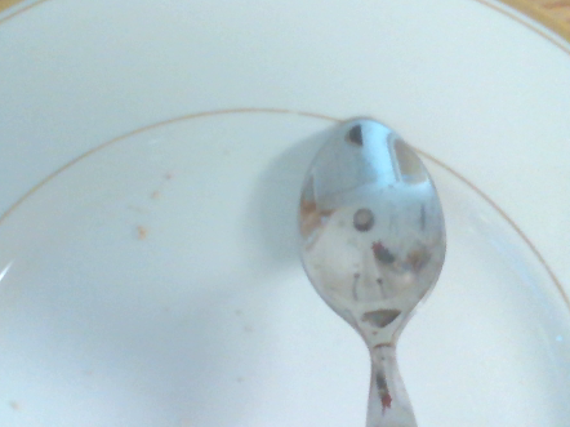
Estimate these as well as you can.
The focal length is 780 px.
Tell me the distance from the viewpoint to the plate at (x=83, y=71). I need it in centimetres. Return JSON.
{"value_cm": 18.5}
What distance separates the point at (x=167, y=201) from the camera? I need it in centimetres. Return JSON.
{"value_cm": 19.8}
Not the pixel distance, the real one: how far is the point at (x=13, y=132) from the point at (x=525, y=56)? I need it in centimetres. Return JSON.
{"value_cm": 12.4}
